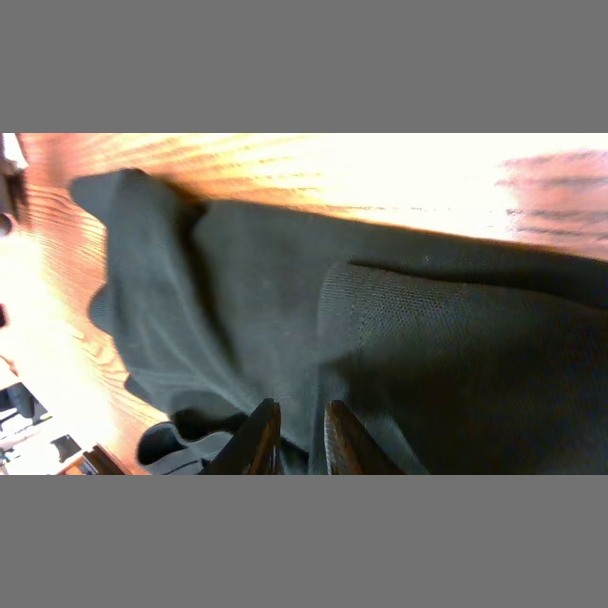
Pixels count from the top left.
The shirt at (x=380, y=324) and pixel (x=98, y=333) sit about 33.4 cm from each other.
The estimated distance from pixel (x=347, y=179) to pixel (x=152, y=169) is 14.0 cm.
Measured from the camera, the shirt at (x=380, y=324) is 9.6 cm away.
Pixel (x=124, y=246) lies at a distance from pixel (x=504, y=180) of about 16.4 cm.
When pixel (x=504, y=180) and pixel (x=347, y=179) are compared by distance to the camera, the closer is pixel (x=504, y=180).
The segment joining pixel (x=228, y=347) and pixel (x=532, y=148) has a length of 12.6 cm.
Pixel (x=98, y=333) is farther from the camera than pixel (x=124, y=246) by 17.2 cm.
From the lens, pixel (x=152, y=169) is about 19.7 cm away.
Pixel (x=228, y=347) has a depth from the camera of 13.3 cm.
